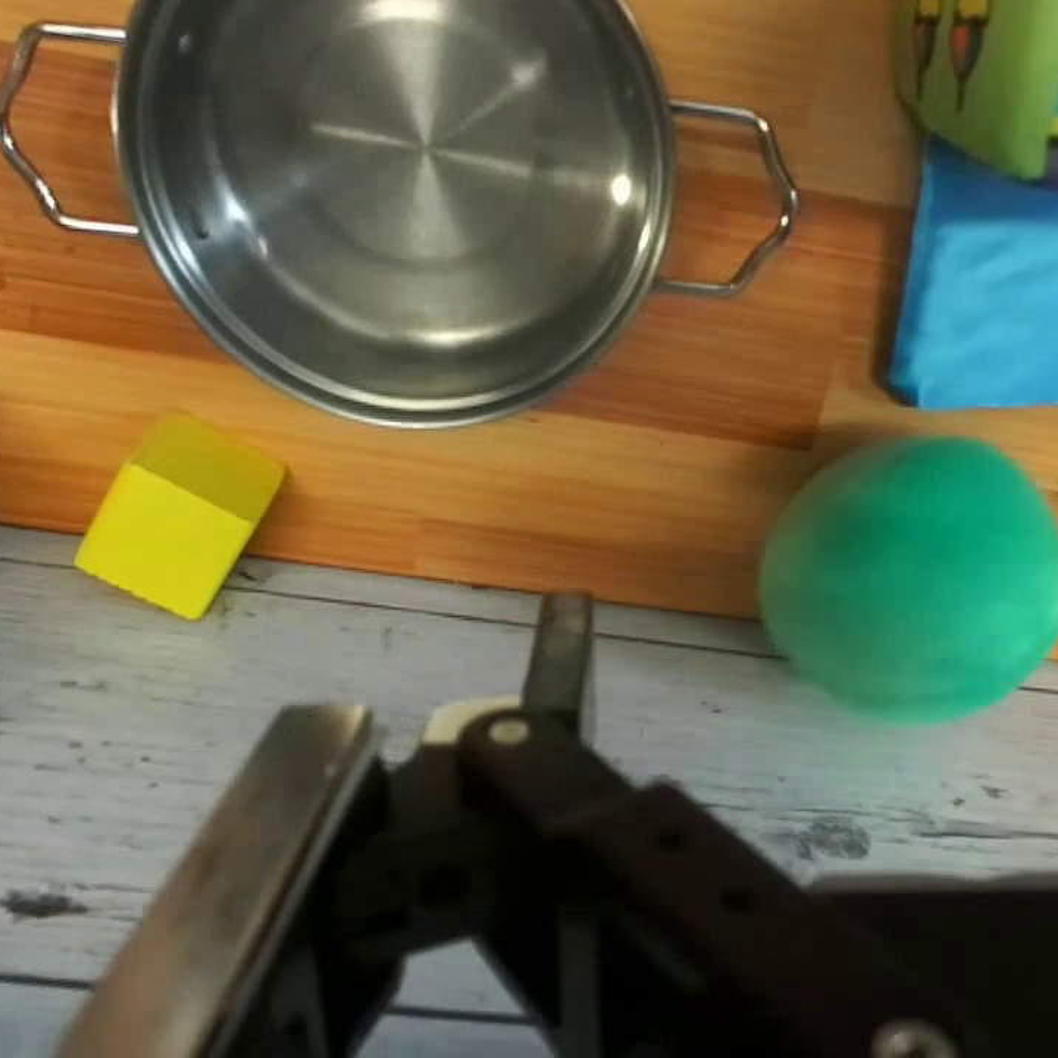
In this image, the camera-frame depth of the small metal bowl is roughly 8.8 inches.
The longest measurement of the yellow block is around 1.7 inches.
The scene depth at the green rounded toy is 8.6 inches.
